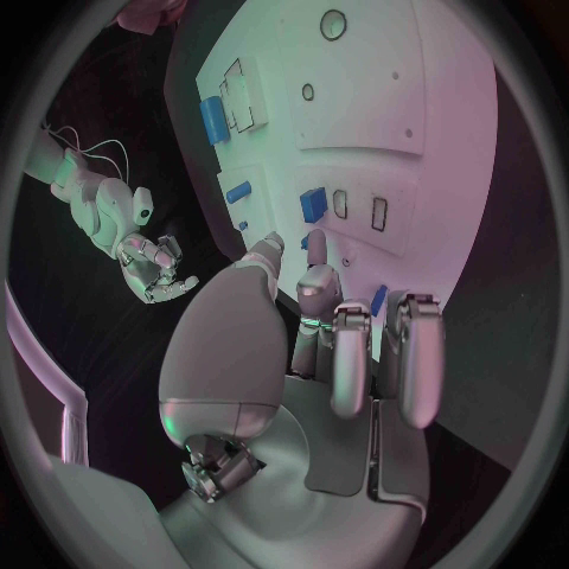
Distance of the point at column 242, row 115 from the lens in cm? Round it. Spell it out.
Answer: fifteen centimetres
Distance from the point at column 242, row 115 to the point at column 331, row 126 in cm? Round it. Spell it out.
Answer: twelve centimetres
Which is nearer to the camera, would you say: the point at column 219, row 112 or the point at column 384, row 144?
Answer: the point at column 384, row 144
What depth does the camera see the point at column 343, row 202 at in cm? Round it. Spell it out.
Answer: fourteen centimetres
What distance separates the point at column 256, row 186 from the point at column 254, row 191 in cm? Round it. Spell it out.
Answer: one centimetre
